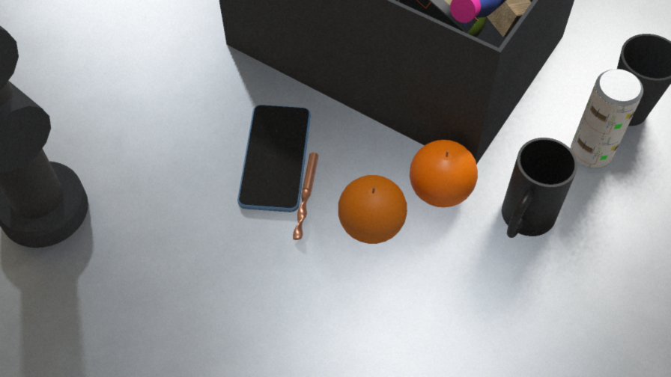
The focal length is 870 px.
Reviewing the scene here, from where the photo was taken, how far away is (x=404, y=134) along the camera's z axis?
1.100 metres

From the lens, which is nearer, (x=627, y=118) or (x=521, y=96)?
(x=627, y=118)

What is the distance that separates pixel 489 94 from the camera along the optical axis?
3.103ft

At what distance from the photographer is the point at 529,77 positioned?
1111 millimetres

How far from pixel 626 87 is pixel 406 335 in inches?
14.56

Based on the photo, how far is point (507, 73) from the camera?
97.0 cm

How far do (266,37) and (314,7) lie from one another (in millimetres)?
123

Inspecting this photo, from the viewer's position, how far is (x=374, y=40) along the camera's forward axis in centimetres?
99.0

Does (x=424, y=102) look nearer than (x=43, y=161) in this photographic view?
No

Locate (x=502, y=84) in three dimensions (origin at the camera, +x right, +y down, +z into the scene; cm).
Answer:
(18.7, -11.7, 97.3)

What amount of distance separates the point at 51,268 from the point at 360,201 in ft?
1.204

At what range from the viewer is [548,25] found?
105.2 centimetres

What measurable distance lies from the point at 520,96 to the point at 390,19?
259mm

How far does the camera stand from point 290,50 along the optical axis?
110.4cm

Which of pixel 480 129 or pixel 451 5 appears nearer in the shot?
pixel 451 5

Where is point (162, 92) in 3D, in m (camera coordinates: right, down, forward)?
(-0.228, -0.126, 1.140)

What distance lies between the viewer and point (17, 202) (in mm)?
969

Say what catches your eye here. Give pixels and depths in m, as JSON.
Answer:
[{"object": "phone", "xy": [275, 158], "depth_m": 1.073}, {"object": "mug", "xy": [534, 195], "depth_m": 0.950}, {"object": "can", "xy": [606, 117], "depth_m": 0.984}]
